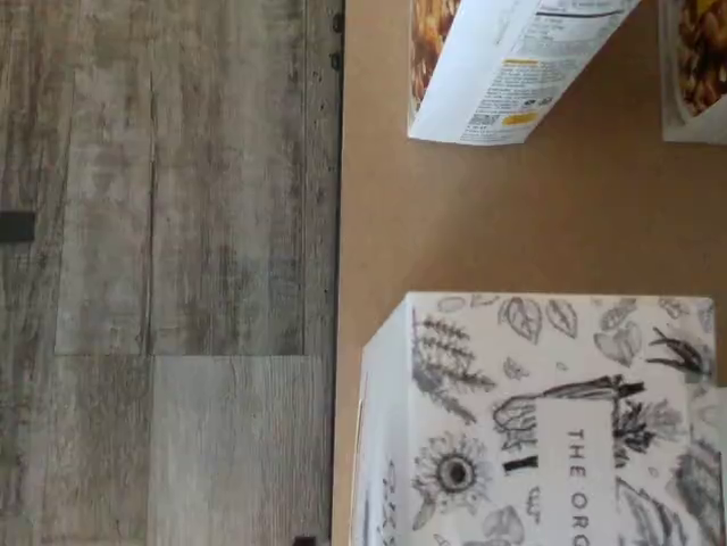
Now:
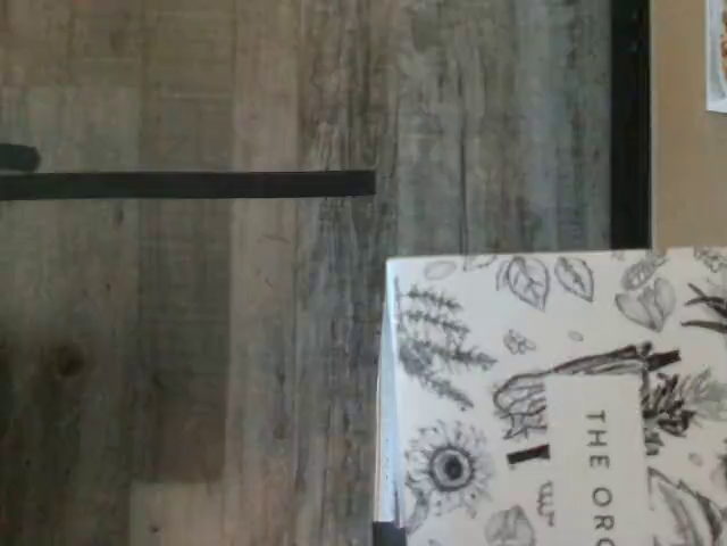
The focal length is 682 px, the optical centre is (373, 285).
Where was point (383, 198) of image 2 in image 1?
[43, 246]
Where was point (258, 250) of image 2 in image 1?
out of view
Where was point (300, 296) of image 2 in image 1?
out of view
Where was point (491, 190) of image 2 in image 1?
[187, 237]
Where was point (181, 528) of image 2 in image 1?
out of view
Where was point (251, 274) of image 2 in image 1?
out of view
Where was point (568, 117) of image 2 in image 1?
[287, 150]
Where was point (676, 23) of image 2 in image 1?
[372, 29]
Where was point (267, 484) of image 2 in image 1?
out of view
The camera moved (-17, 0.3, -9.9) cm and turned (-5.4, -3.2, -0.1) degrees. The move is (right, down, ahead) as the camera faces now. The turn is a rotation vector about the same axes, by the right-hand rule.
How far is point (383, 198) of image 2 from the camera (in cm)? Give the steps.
Match in image 1: (43, 246)
Lens distortion: small
Corrected for the turn = (43, 246) rotated by (5.4, 3.2, 0.1) degrees = (86, 182)
Parallax in x = 86 − 383 = -297 px
Pixels from centre = 86 − 373 = -287 px
Depth = (focal length × move right − pixels from centre × move ahead) ÷ parallax = (682 × (-17) − (-287) × (-9.9)) ÷ (-297) = (-11594 − 2841.3) ÷ (-297) = -14435.3 ÷ (-297) = 48.6 cm
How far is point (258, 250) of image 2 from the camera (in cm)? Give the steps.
Match in image 1: out of view, so can't triangulate
Depth ≈ 48.8 cm
